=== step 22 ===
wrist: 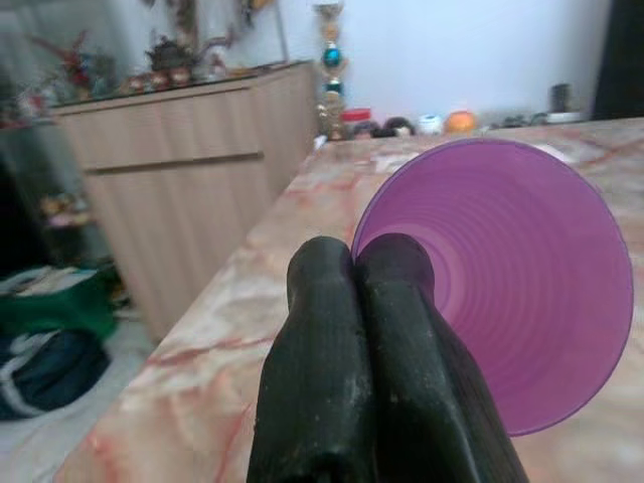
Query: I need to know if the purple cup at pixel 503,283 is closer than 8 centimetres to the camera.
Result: no
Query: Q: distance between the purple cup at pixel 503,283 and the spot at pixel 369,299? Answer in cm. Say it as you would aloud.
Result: eight centimetres
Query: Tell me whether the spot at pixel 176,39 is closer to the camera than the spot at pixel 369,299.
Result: no
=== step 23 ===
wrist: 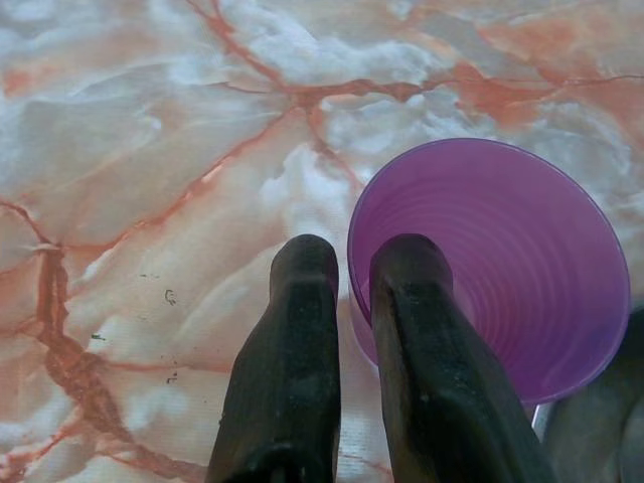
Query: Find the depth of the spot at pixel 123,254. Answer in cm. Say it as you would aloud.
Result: nineteen centimetres
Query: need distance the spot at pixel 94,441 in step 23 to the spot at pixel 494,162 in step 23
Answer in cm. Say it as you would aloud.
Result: seventeen centimetres
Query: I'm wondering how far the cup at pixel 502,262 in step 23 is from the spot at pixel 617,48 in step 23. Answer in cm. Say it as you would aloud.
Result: twenty-five centimetres
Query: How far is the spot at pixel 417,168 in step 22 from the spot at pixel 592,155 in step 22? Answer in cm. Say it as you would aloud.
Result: seventy centimetres
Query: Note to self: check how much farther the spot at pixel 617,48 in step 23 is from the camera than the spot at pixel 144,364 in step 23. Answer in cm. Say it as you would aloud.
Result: twelve centimetres
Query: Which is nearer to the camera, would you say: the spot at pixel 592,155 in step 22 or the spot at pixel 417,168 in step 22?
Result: the spot at pixel 417,168 in step 22
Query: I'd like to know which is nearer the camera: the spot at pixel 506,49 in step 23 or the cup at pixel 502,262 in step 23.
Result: the cup at pixel 502,262 in step 23
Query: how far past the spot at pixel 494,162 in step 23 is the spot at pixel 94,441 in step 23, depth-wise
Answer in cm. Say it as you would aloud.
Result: three centimetres
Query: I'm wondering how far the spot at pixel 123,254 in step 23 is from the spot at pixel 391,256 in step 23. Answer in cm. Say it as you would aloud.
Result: fourteen centimetres
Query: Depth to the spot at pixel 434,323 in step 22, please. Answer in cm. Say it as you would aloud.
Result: seven centimetres
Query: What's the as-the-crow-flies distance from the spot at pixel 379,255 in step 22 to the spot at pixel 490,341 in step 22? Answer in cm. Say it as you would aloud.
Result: seven centimetres
